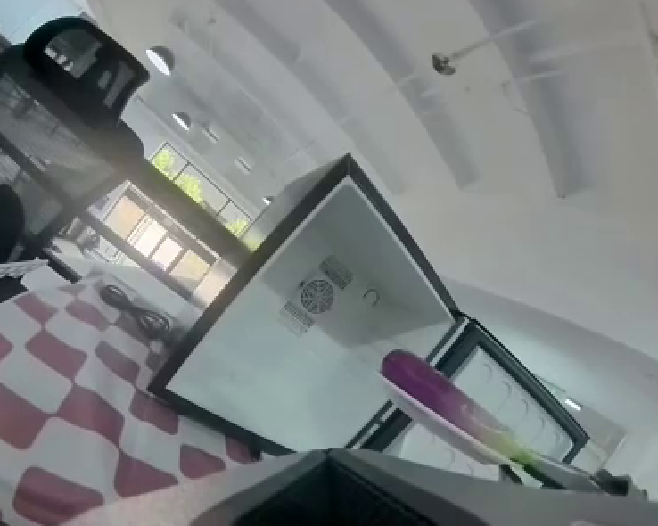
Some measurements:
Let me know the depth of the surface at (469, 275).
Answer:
280.4 cm
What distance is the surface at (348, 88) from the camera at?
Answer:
332.0 cm
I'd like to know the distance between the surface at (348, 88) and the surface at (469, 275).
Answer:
273.6 cm
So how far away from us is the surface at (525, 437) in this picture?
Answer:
43.1 cm
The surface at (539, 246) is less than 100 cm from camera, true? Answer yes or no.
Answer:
No
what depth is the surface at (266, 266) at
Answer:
38.3 cm
